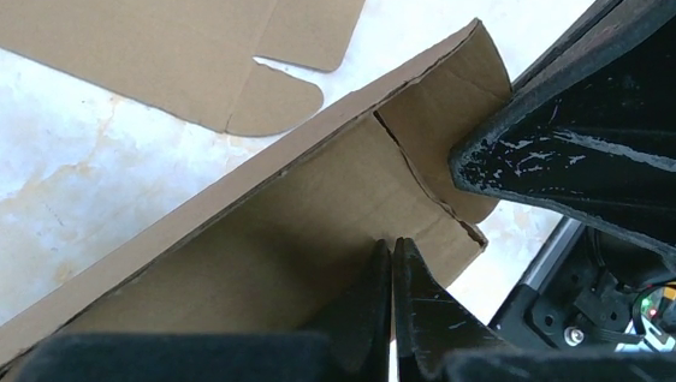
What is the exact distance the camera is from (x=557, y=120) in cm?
11.0

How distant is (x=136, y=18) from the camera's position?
0.346 m

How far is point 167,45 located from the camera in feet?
1.135

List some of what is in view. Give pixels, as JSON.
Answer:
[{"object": "inner wall", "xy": [238, 244]}]

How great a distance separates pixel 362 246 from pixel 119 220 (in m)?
0.211

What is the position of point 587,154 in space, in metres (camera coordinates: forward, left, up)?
(0.112, -0.056, 0.008)

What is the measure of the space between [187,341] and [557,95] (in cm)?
9.4

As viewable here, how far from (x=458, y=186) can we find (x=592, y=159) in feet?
0.127

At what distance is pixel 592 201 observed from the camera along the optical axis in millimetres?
119

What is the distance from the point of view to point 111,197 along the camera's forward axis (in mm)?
314

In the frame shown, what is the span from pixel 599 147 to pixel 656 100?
0.64 inches

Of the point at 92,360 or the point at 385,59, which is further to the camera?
the point at 385,59

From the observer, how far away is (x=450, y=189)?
0.485ft

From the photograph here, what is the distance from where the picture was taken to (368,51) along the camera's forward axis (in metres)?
0.386

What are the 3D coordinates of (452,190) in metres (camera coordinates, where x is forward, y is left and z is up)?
(0.148, -0.033, 0.000)

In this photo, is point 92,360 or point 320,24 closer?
point 92,360

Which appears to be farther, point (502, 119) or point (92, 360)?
point (502, 119)

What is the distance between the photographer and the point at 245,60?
357 millimetres
